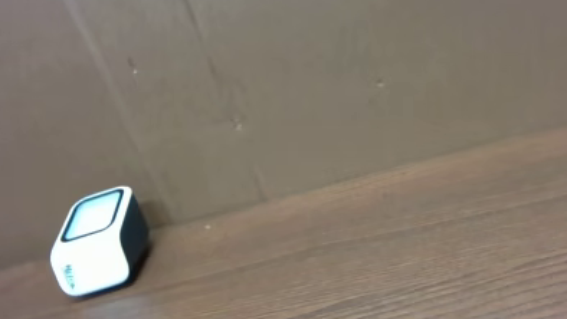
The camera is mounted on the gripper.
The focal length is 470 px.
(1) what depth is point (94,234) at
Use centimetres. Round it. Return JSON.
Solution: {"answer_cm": 57}
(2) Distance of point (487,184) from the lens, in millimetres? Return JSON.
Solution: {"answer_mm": 501}
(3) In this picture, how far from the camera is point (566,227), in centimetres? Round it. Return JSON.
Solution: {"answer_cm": 39}
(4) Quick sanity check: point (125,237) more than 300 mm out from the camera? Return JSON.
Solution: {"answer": true}
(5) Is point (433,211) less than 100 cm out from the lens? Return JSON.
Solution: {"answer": true}
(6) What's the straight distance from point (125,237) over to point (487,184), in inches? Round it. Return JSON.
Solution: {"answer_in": 17}
